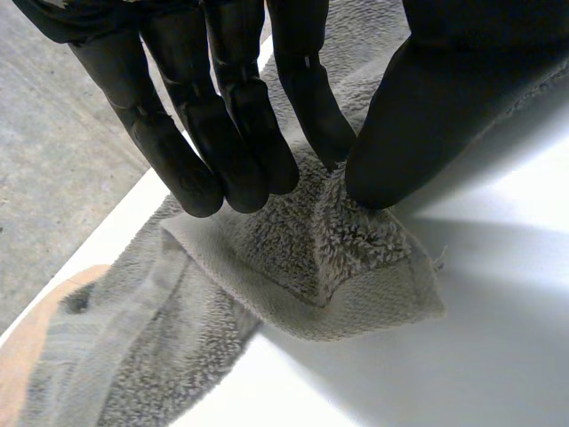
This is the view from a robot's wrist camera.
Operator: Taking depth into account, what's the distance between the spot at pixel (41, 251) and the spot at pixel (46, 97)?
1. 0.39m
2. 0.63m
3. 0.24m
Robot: 3. 0.24m
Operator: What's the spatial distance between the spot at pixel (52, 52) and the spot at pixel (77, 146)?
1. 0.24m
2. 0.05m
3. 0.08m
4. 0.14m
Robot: 4. 0.14m
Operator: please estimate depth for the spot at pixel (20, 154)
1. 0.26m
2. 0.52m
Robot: 2. 0.52m
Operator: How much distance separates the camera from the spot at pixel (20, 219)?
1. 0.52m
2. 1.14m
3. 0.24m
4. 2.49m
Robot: 1. 0.52m
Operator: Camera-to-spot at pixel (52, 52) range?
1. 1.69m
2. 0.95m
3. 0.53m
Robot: 3. 0.53m
